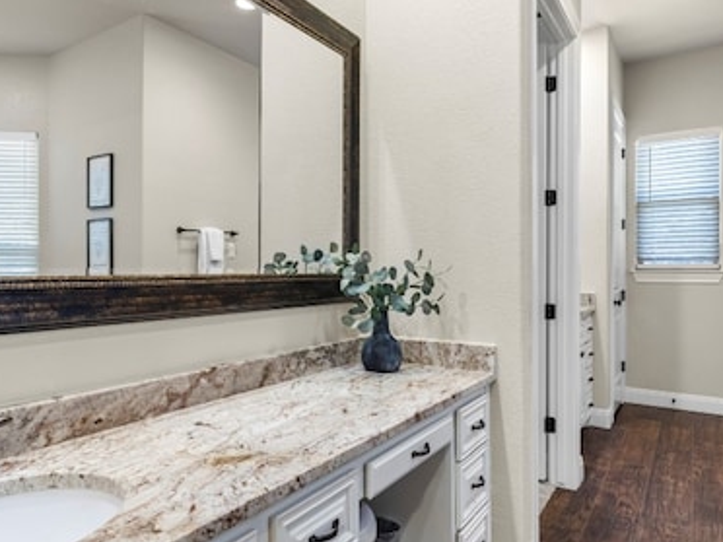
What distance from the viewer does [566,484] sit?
3.20 meters

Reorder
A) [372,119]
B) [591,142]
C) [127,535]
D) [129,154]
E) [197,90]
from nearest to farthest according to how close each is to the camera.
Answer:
1. [127,535]
2. [129,154]
3. [197,90]
4. [372,119]
5. [591,142]

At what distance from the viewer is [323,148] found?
2.19 m

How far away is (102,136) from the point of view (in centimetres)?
131

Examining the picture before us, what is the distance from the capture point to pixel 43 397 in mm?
1141

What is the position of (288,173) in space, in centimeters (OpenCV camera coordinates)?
(-27, -34, 200)

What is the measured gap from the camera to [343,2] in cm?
229

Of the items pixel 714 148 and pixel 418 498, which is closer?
pixel 418 498

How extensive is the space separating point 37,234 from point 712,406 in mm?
5282

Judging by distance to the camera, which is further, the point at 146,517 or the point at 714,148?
the point at 714,148

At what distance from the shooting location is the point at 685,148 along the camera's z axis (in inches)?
201

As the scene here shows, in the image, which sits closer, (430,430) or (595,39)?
(430,430)

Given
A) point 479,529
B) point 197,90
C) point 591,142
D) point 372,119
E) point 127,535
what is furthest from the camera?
point 591,142

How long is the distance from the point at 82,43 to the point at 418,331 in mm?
1575

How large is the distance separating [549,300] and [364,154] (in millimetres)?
1301

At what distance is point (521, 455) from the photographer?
2.16m

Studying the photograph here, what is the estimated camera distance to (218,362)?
65.2 inches

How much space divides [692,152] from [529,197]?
3.62 metres

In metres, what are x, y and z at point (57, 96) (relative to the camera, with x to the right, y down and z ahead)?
(-0.70, -0.40, 1.22)

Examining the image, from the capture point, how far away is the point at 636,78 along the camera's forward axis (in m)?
5.29

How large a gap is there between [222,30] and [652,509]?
2934 mm

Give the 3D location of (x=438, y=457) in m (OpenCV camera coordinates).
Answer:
(0.23, 0.58, 1.83)

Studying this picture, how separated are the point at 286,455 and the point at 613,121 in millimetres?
4176
